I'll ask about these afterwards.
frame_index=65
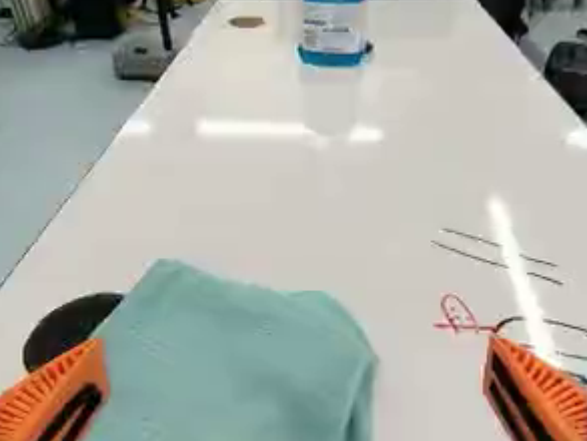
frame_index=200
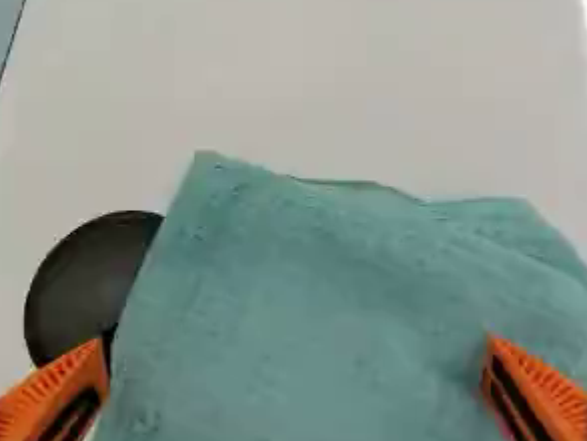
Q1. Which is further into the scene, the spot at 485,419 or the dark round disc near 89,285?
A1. the dark round disc near 89,285

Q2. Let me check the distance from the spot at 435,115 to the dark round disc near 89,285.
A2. 0.183 metres

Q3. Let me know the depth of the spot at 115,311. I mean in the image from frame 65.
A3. 0.335 metres

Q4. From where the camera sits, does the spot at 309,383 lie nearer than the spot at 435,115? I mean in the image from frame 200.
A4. yep

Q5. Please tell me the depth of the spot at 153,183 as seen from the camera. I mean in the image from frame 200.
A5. 0.239 metres

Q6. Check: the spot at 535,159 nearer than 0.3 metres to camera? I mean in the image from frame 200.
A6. yep

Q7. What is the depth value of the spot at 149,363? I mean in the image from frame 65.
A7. 0.296 metres

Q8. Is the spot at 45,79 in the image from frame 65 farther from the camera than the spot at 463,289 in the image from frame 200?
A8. yep

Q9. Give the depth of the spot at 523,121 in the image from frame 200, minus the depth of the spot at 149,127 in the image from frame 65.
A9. -0.384 metres

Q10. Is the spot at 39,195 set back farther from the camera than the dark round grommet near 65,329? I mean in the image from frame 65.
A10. yep

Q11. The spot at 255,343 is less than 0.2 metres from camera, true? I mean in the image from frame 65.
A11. nope

